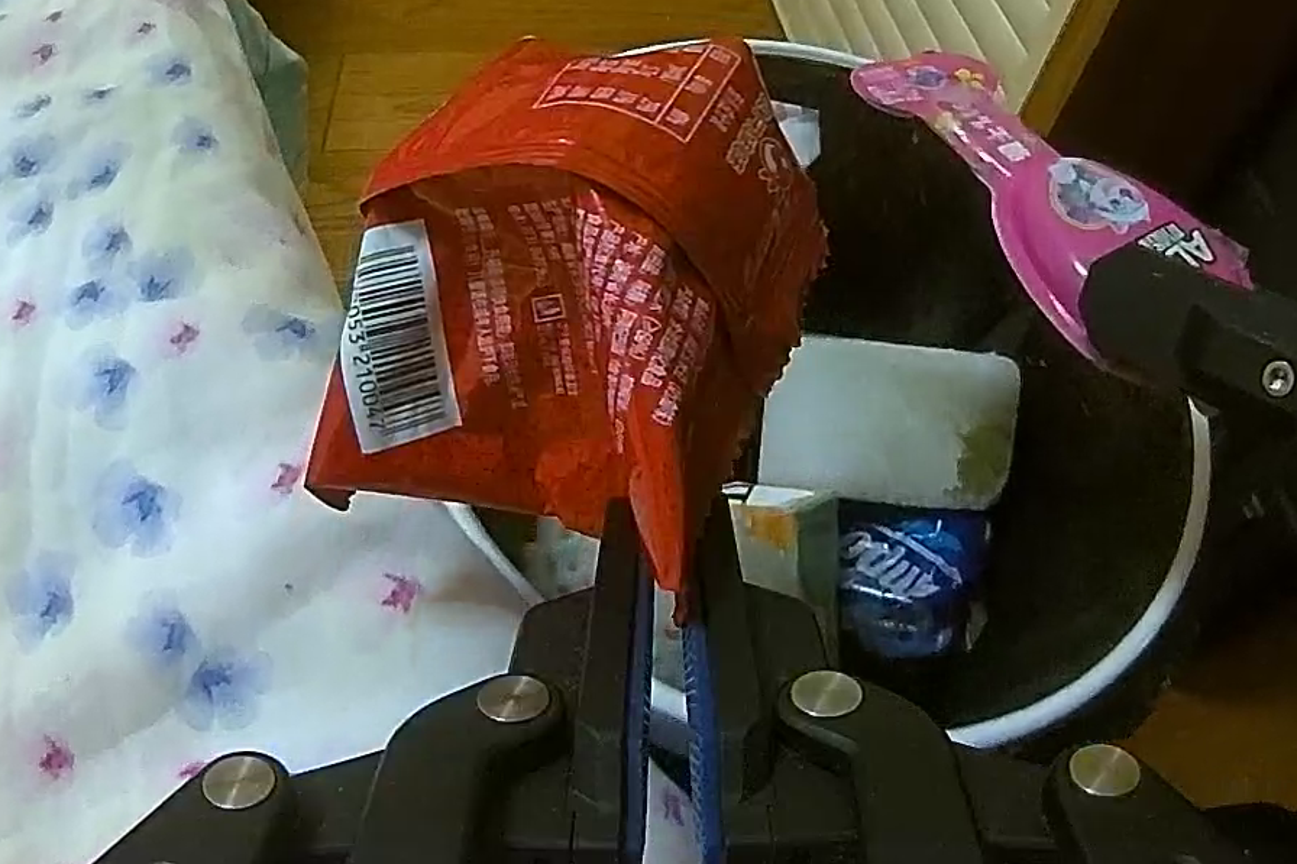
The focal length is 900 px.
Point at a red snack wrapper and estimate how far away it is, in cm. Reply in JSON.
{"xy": [589, 253], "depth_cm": 10.3}
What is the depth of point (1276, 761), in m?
0.553
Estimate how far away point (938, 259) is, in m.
0.280
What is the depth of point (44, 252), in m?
0.159
